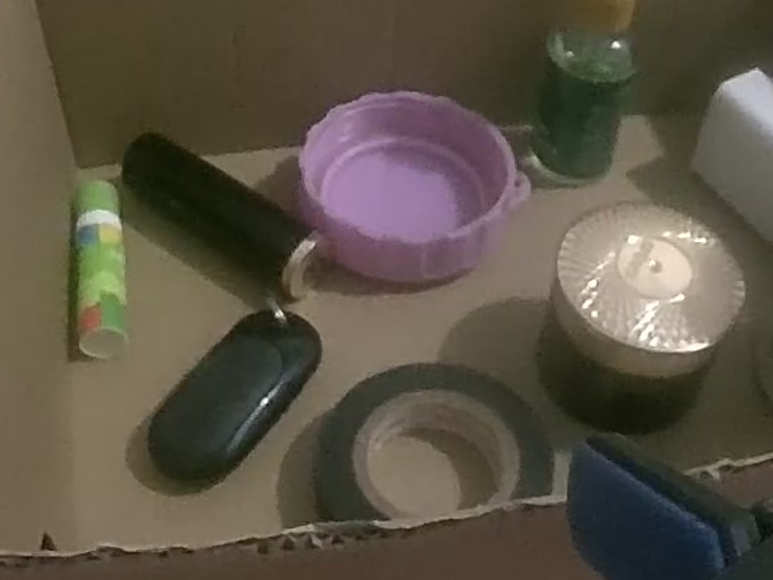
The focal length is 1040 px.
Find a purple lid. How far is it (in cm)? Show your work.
Position in the image: (410, 206)
Edges: (311, 126), (492, 248)
Apparent span = sqrt((492 - 311)**2 + (248 - 126)**2) = 218 px
True span ~ 7.4 cm
Depth = focal length * true span / apparent span = 1040 * 7.4 / 218 = 35.3 cm
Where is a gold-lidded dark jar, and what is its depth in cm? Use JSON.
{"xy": [647, 317], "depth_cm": 26.4}
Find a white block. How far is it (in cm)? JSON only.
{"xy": [765, 157], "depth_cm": 32.0}
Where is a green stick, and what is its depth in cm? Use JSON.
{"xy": [98, 269], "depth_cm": 32.2}
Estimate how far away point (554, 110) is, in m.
0.343
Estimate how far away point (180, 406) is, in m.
0.287
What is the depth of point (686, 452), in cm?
28.0
